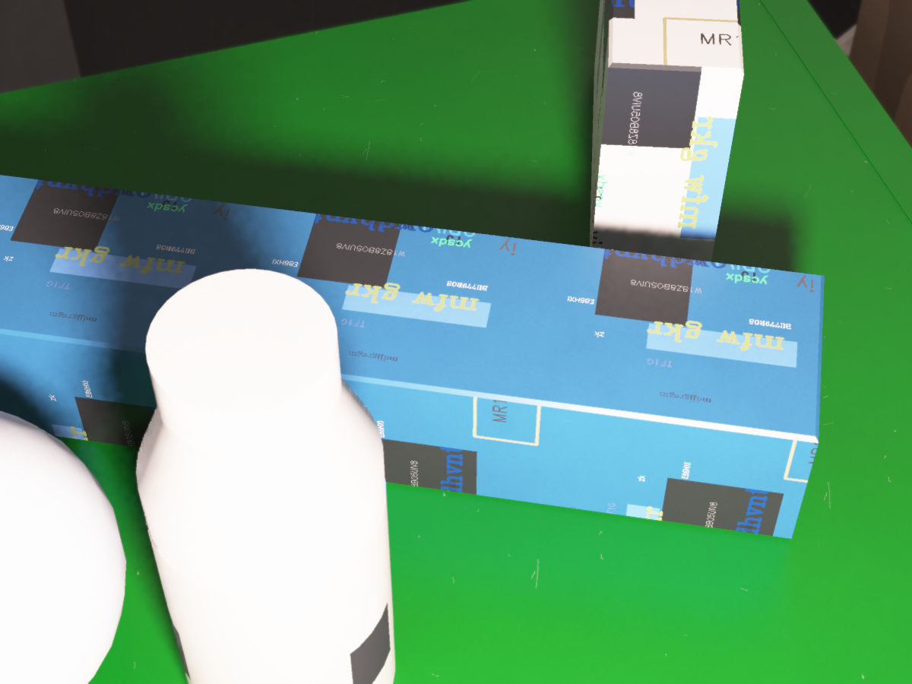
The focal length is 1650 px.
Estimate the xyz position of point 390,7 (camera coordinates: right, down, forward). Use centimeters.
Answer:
(-10.8, -55.0, 271.7)

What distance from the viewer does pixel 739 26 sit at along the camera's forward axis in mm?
362

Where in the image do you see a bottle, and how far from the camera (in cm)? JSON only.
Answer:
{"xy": [264, 489], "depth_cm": 26.4}

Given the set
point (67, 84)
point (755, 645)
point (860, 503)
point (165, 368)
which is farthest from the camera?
point (67, 84)

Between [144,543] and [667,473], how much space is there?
114 mm

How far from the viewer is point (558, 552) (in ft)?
1.17

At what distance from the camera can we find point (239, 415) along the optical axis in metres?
0.25

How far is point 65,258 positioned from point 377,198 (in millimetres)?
93

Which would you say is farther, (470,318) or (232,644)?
(470,318)

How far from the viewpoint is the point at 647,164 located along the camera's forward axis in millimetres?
375

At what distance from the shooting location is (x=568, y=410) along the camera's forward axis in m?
0.34

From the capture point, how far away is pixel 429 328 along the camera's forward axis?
35.0cm

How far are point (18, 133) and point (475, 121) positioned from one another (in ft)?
0.40

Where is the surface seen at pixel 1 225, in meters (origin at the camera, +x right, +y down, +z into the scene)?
(-0.102, -0.026, 0.370)

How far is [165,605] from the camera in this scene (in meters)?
0.35

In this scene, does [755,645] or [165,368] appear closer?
[165,368]

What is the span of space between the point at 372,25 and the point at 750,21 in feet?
0.36

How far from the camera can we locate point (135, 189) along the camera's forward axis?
429mm
